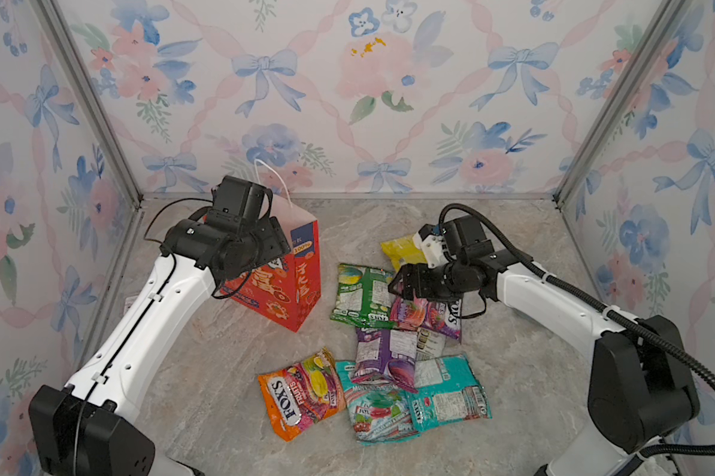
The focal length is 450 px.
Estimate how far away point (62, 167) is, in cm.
94.1
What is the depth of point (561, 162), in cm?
118.8
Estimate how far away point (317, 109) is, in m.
1.069
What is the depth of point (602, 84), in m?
1.011
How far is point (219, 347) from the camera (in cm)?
95.2
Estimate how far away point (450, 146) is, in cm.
115.1
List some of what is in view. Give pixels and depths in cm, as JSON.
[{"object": "teal candy packet back side", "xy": [449, 389], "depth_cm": 86.4}, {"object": "teal Fox's front candy packet", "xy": [378, 411], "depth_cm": 82.9}, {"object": "orange Fox's candy packet", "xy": [296, 397], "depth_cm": 85.2}]
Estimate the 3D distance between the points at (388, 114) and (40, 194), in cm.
76.5
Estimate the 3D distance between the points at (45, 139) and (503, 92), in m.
0.988
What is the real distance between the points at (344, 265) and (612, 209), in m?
0.653
